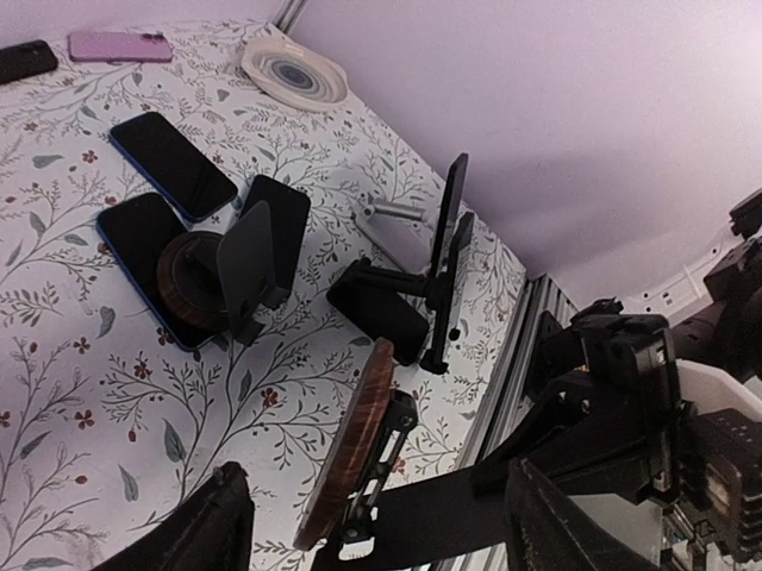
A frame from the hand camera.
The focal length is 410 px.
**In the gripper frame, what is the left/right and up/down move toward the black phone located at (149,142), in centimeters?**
Left 23.4 cm, then up 6.2 cm

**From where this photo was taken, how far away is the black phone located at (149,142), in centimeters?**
35.4 cm

